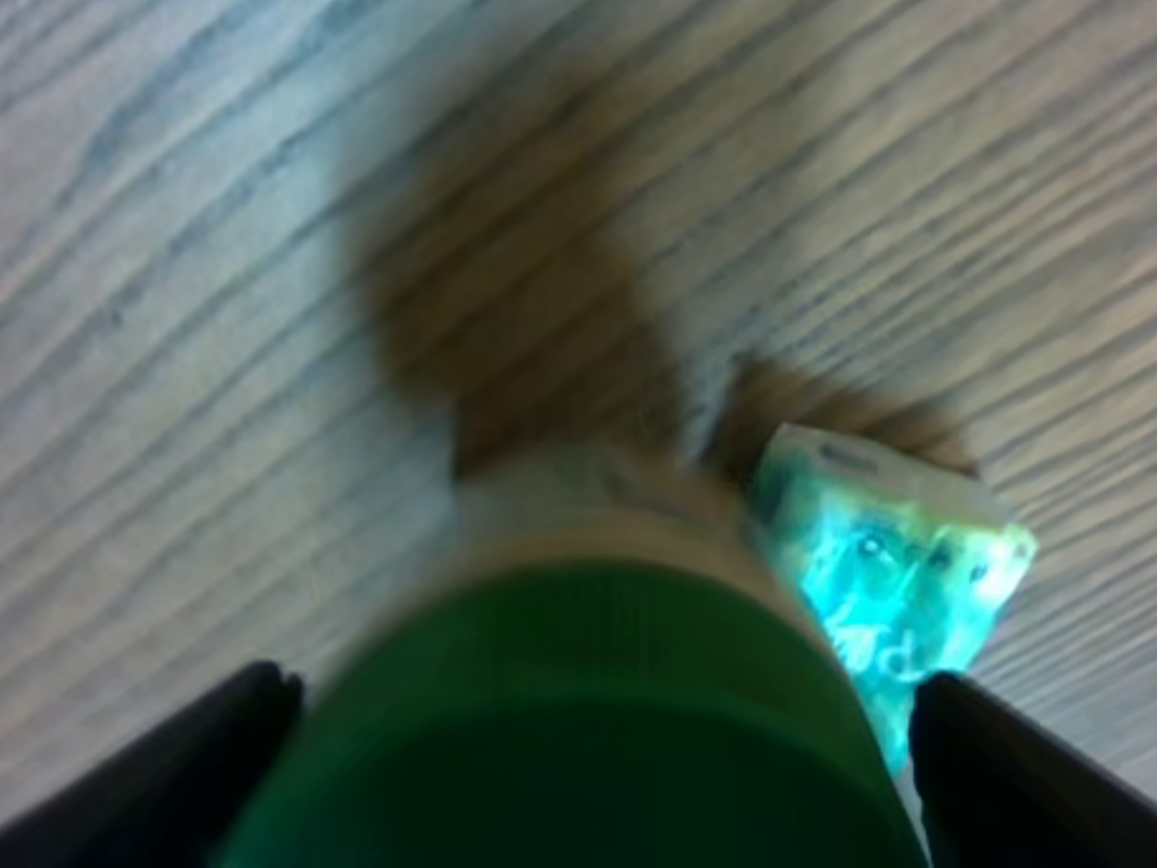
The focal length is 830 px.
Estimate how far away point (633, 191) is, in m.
0.14
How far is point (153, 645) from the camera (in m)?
0.17
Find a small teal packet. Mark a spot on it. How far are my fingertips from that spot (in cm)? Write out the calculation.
Where the fingertips would meet: pixel (625, 711), depth ≈ 9.5 cm
Small teal packet: pixel (902, 552), depth ≈ 15.2 cm
Ahead = object depth - fingertip depth = 15.2 - 9.5 = 5.7 cm
Right of the fingertips ≈ 5.1 cm
Down from the fingertips ≈ -0.8 cm
Distance = √(ahead² + right² + down²) = √(5.7² + 5.1² + (-0.8)²) = 7.7 cm
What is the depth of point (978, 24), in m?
0.14
